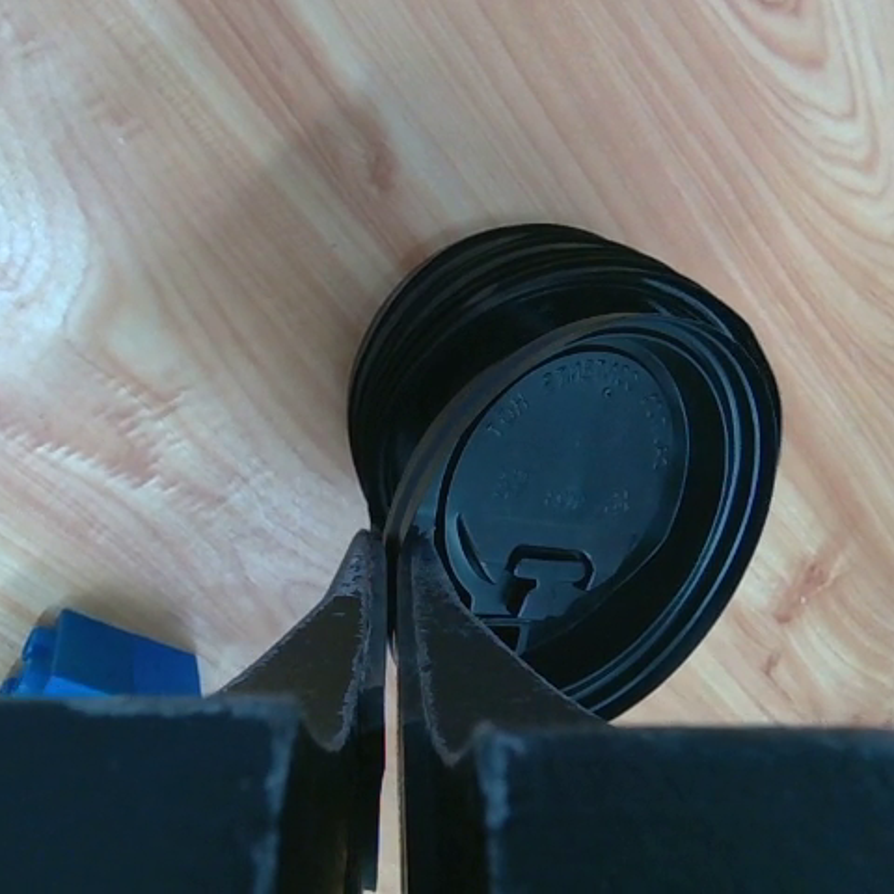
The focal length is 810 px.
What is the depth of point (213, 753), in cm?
3.3
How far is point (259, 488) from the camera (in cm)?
21.2
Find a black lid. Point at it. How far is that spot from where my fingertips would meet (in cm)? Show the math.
Where the fingertips would meet: pixel (394, 549), depth ≈ 14.9 cm
Black lid: pixel (565, 427), depth ≈ 16.3 cm
Ahead = object depth - fingertip depth = 16.3 - 14.9 = 1.4 cm
Right of the fingertips ≈ 3.4 cm
Down from the fingertips ≈ -2.3 cm
Total distance = sqrt(ahead^2 + right^2 + down^2) = sqrt(1.4^2 + 3.4^2 + (-2.3)^2) = 4.3 cm
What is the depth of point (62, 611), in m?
0.204
